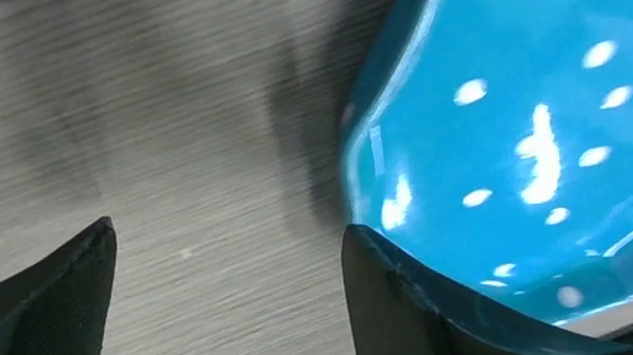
### What's the forward offset of the blue plate at (525, 146) from the fingertips along the tool axis? Give it in inches. Digits only.
1.4

### Does the blue plate at (525, 146) appear on the left or right relative to the tool tip?
right

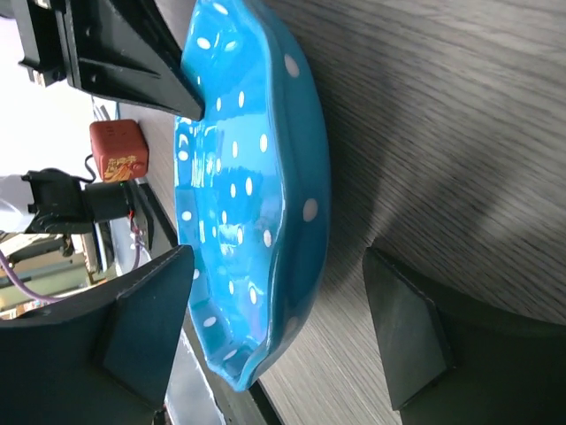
### What's the forward offset of the blue white-dotted plate at (252, 168) from the fingertips along the tool axis? Give it in inches. Digits only.
2.4

### Does the blue white-dotted plate at (252, 168) appear on the left or right relative to the tool tip?
left

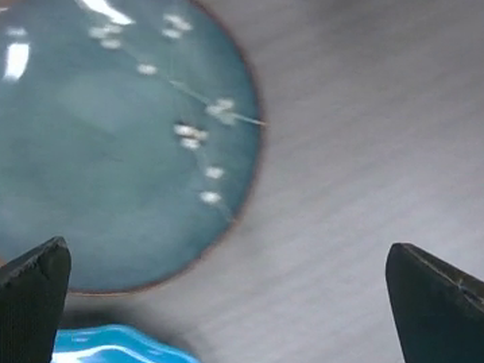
### What's the forward offset of the blue dotted plate at (96, 96) from the fingertips along the tool axis? Give it in inches. Digits only.
7.7

### Does the blue dotted plate at (96, 96) appear on the left or right relative to the tool tip?
left

